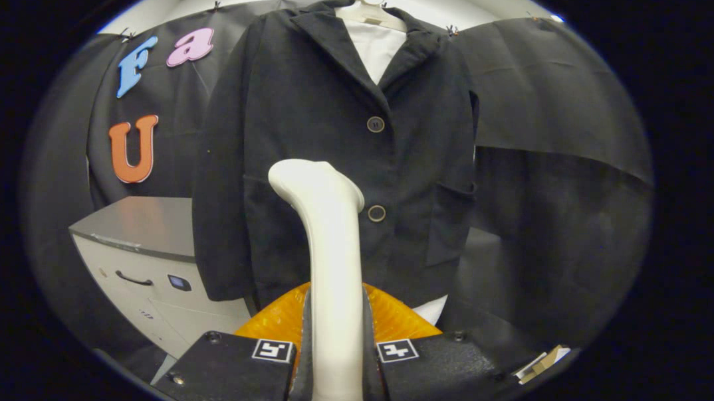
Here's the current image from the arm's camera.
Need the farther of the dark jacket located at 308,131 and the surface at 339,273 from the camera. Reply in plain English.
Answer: That would be the dark jacket located at 308,131.
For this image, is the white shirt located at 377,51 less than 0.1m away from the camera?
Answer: nope
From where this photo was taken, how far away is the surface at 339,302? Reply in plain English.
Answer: Roughly 0.101m from the viewpoint.
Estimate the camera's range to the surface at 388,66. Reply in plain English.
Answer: 0.252m, roughly.
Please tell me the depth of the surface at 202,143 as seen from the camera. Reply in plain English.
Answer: Estimated at 0.197m.
